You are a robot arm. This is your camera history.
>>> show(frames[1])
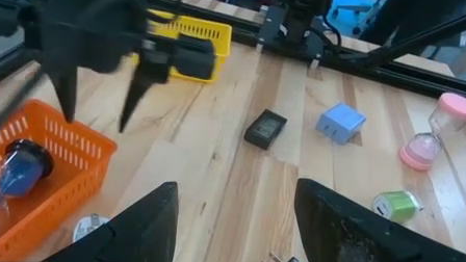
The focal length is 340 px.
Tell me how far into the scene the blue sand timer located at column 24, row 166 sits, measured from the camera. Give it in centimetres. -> 28.7
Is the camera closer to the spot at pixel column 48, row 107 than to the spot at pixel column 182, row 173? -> yes
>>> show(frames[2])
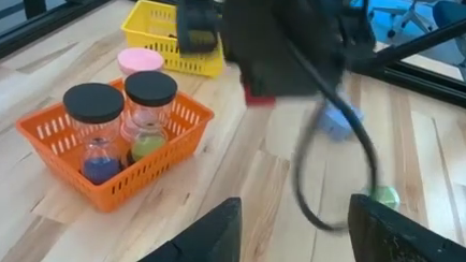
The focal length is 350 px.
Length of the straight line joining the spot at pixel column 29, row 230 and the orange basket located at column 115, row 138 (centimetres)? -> 10.6
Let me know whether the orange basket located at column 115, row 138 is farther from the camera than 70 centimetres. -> no
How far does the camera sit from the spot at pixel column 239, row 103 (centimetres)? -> 50.5
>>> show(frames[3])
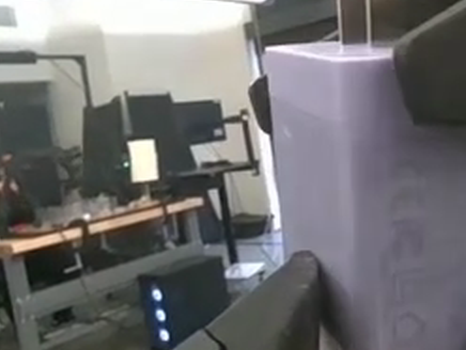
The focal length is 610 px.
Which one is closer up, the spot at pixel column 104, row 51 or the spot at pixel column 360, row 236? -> spot at pixel column 360, row 236
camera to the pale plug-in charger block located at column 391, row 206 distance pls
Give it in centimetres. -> 8.6
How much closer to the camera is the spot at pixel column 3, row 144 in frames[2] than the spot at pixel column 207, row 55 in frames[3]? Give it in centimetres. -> 501.1
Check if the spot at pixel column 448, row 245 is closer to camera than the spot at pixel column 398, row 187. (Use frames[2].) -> yes
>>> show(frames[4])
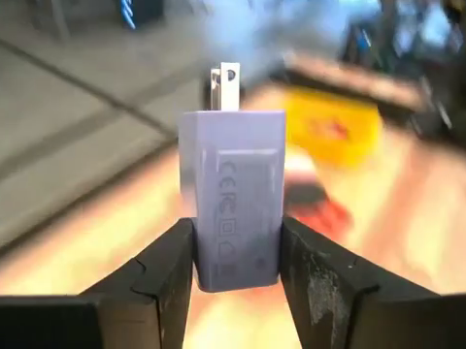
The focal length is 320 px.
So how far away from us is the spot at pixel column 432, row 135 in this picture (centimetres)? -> 61.0
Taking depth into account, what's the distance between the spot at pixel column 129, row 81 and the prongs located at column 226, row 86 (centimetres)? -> 278.8
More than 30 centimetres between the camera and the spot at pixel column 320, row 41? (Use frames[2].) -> no
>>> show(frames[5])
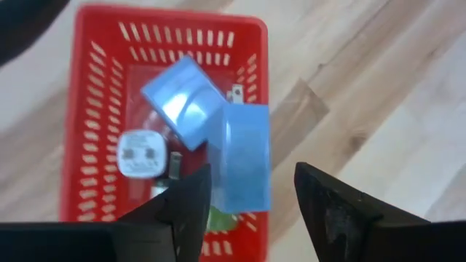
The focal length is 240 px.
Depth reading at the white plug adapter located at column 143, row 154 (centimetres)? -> 14.9
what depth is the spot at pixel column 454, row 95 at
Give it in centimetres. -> 23.4
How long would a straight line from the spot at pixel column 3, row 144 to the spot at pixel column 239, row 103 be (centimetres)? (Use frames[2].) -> 28.2
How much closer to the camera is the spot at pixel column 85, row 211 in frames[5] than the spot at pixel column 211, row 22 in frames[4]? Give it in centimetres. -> 372.8
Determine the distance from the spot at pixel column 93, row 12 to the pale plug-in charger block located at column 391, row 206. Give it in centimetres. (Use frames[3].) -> 525.4
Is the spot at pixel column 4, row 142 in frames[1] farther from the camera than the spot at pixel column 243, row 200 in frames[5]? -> yes
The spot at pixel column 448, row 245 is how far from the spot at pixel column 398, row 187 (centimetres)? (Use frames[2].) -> 39.7
